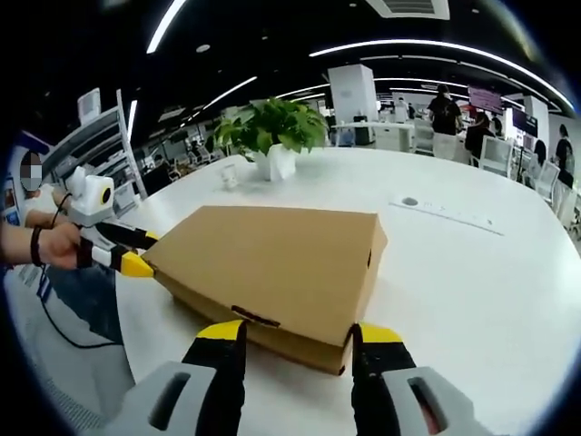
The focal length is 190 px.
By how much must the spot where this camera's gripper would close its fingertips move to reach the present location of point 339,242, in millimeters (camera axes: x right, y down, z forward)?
(23, -48, 34)

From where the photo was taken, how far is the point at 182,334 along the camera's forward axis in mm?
205

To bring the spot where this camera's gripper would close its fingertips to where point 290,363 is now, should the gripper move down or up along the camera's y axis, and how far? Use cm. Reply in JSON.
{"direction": "down", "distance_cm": 7.8}

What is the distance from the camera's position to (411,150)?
255.1cm

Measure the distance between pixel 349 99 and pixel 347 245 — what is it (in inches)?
229.01

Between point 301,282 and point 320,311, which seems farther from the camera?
point 301,282

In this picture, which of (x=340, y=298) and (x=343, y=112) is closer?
(x=340, y=298)

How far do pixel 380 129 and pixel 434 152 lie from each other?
0.937 m

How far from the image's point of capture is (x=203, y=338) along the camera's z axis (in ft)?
0.262

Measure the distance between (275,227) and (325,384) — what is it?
17.0 centimetres

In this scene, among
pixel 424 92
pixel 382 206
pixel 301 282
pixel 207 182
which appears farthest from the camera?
pixel 424 92

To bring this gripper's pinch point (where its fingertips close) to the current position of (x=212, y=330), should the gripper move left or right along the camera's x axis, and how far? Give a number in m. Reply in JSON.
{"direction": "left", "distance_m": 0.058}

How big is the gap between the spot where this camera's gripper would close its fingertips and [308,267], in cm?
3.5

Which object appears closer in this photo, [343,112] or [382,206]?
[382,206]

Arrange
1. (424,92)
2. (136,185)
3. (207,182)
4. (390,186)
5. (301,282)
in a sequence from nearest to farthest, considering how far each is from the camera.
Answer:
(301,282) → (390,186) → (207,182) → (136,185) → (424,92)

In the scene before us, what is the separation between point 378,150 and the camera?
0.881m

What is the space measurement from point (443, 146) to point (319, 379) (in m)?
2.909

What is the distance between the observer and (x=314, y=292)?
12.4 cm

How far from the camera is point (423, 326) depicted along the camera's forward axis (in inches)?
6.48

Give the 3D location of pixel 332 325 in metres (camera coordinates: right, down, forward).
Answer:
(0.020, 0.052, 0.100)

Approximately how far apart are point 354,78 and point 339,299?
593.0 cm

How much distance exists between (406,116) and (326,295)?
234.75 inches

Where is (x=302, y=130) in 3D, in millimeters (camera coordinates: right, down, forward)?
(14, -331, 550)

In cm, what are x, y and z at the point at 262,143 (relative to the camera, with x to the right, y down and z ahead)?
(-9.9, -25.2, 48.9)

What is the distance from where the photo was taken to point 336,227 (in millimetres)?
180

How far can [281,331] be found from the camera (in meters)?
0.106

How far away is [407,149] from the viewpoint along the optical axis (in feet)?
8.820
